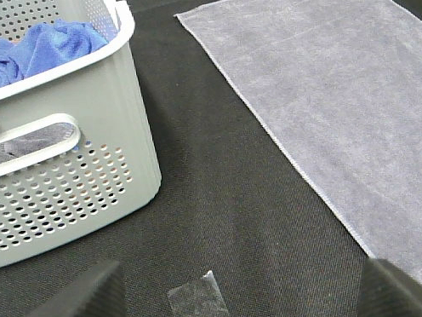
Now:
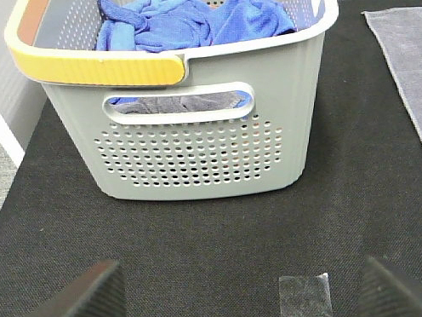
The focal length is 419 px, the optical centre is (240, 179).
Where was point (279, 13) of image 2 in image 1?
[89, 33]
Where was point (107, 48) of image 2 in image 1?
out of view
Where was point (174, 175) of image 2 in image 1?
[21, 231]
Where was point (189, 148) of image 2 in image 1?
[26, 197]
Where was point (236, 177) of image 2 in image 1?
[93, 210]
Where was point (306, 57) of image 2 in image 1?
[118, 71]
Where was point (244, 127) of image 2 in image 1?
[80, 157]
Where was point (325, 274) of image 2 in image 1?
[209, 272]
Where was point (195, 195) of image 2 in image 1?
[53, 243]
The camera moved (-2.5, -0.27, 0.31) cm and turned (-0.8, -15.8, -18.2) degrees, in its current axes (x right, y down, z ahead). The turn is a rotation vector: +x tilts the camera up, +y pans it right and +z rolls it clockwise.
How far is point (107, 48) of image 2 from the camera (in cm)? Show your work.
Same point in image 1: out of view, so can't triangulate
Estimated depth ~ 50.0 cm
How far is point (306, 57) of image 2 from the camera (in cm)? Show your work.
Same point in image 1: (118, 71)
Lens distortion: small
Without the rotation = (118, 71) rotated by (0.8, 15.8, 18.2) degrees = (274, 54)
Parallax in x = 274 - 306 = -32 px
Pixels from centre = 274 - 240 = 34 px
Depth = (focal length * move right - pixels from centre * move ahead) / parallax = (419 * (-2.5) - 34 * 0.31) / (-32) = (-1047.5 - 10.54) / (-32) = -1058.04 / (-32) = 33.1 cm
